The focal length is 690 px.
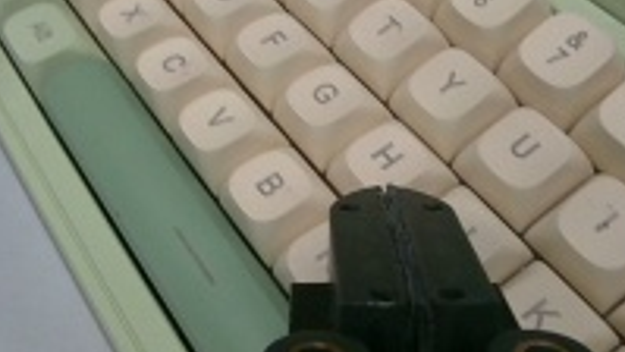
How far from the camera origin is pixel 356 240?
0.286 feet

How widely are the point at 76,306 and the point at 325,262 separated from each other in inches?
2.59

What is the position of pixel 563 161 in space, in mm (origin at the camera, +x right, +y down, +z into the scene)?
(42, -2, 114)

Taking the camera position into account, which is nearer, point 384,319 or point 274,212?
point 384,319

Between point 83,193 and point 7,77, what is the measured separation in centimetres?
4.1

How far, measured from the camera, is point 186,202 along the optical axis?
12.5 centimetres

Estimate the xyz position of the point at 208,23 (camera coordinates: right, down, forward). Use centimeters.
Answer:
(-2.2, -3.3, 14.9)

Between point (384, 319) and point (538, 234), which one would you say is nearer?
point (384, 319)

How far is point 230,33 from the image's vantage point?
0.146 meters

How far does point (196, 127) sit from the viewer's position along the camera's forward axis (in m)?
0.133

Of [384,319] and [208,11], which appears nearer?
[384,319]

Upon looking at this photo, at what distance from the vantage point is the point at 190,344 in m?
0.117

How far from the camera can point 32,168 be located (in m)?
0.145

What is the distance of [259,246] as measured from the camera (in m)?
0.120

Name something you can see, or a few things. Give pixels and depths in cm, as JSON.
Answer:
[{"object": "keys", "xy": [416, 26], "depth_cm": 13.6}]

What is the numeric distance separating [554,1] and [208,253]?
0.083 metres

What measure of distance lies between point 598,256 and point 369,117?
0.154ft

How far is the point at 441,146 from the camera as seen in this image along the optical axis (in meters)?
0.125
